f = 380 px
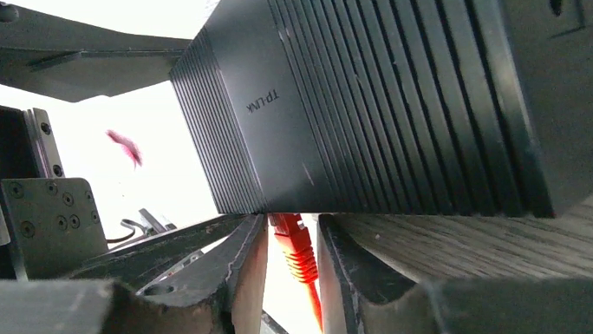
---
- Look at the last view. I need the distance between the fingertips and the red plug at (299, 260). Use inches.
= 0.7
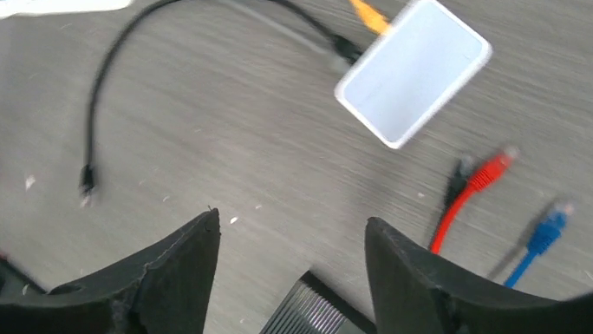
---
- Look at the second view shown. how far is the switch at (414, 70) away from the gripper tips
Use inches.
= 7.7
